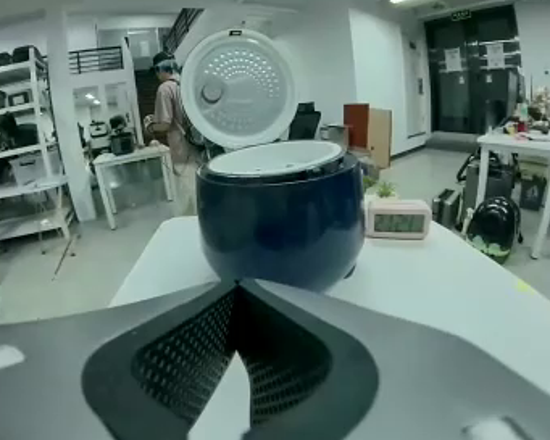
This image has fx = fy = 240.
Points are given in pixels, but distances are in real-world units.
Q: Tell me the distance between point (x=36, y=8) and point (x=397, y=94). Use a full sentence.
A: Taking depth into account, point (x=36, y=8) and point (x=397, y=94) are 5.30 meters apart.
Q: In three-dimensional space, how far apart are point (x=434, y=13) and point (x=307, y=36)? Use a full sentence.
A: The direct distance between point (x=434, y=13) and point (x=307, y=36) works out to 2.39 meters.
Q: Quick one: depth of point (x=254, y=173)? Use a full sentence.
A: Point (x=254, y=173) is at a depth of 0.30 meters.
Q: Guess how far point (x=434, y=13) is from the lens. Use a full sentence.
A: Looking through the camera, point (x=434, y=13) is about 2.92 meters away.
